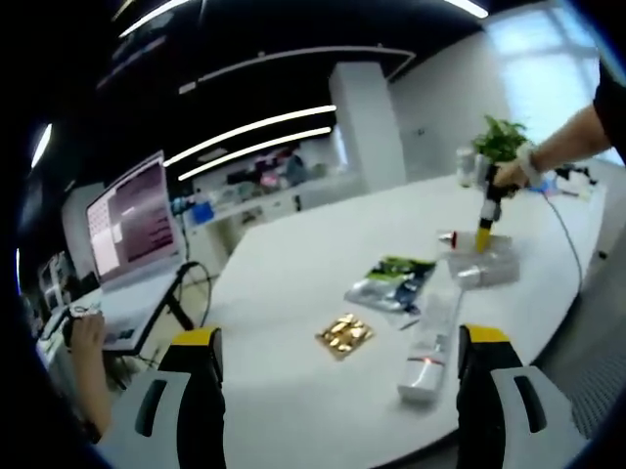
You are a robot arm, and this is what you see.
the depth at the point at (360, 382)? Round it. ~19 centimetres
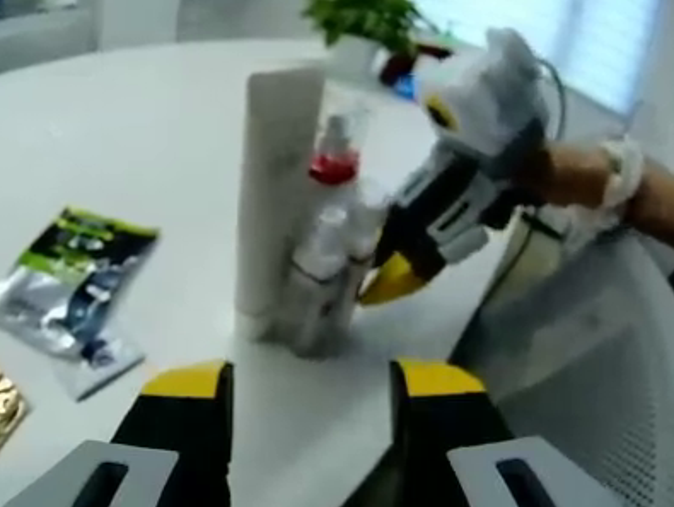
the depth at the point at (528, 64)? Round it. ~16 centimetres
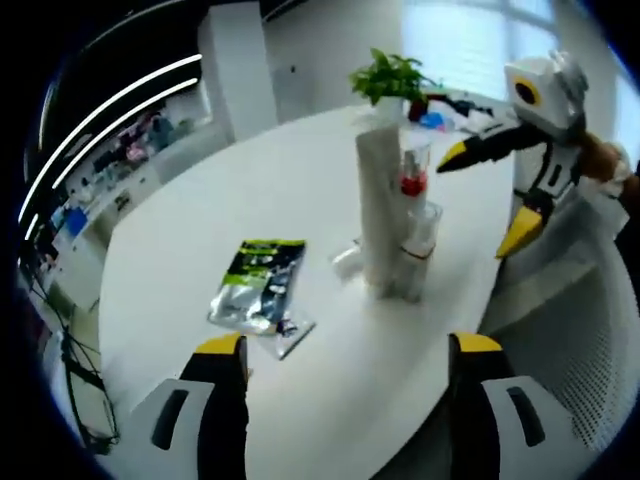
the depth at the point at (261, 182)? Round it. ~50 centimetres
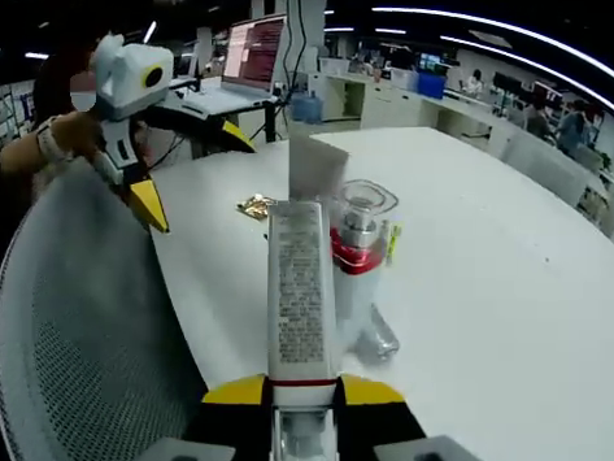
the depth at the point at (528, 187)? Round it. ~69 centimetres
